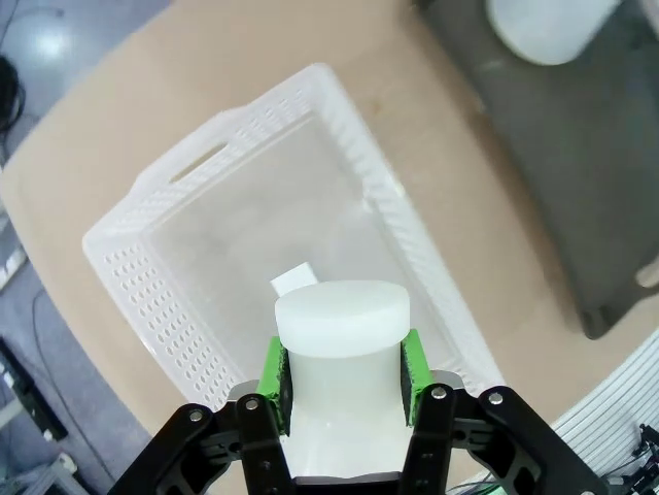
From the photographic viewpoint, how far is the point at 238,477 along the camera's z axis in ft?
1.14

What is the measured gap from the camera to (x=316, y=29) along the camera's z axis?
27.2 cm

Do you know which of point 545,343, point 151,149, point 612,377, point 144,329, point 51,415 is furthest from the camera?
point 51,415

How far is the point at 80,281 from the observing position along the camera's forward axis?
30.6 centimetres

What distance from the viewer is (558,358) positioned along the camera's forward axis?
34.0 centimetres

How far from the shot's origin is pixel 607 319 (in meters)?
0.32

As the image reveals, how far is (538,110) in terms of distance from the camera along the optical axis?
0.29 m

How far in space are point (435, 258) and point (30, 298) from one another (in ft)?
4.92

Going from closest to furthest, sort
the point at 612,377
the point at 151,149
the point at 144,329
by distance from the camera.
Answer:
the point at 144,329, the point at 151,149, the point at 612,377

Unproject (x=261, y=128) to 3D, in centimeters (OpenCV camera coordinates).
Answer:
(-4.9, -8.9, 25.5)

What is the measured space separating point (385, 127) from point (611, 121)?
9.71 inches

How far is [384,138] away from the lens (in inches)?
11.50

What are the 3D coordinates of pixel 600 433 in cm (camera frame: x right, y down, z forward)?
(53.9, 35.9, 53.5)

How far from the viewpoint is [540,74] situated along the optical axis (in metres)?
0.28

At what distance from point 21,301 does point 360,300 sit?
1.57 meters

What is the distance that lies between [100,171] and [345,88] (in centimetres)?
22.8

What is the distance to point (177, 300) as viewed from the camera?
30.3cm

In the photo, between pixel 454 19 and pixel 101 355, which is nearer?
pixel 454 19

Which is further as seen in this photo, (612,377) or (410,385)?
(612,377)

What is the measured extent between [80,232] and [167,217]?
97 mm

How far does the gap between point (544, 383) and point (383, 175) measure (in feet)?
0.98

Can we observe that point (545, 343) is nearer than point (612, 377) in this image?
Yes

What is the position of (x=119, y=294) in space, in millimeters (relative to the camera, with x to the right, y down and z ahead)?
(-150, 30, 239)
